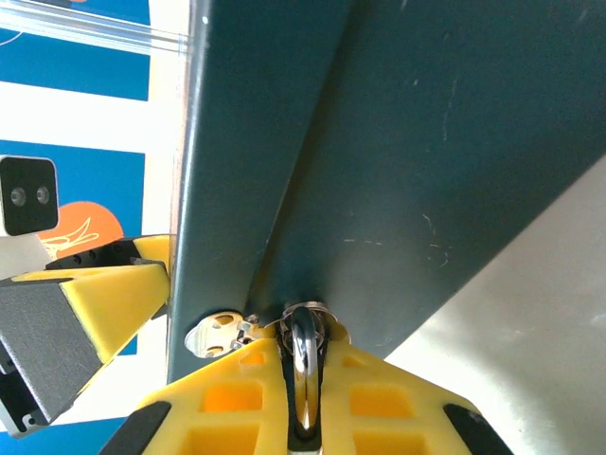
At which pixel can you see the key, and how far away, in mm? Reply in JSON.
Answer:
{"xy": [303, 364], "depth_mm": 75}

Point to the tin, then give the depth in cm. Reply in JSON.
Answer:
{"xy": [426, 142], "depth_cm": 5.6}

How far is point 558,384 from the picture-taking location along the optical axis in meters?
0.08

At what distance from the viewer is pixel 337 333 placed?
91 mm

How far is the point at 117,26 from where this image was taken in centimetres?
73.0

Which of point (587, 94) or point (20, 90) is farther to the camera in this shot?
point (20, 90)

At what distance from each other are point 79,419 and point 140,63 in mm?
726

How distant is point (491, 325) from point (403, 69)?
0.239ft

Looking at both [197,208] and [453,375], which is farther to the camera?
[453,375]

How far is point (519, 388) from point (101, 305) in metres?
0.14

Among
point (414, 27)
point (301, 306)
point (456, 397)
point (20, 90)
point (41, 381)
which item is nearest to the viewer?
point (414, 27)

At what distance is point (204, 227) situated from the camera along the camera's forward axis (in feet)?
0.20

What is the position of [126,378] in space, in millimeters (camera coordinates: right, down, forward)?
(-356, 307, 751)

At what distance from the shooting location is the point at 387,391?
7.1 centimetres

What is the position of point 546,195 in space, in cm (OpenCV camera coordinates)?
(4.9, -0.6, 7.4)

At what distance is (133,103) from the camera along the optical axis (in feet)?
2.50

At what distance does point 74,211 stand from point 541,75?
2.708 feet

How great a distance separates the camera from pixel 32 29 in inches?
27.68

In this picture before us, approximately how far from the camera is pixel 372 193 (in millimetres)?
63

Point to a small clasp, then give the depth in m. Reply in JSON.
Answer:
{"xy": [216, 334], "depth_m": 0.087}
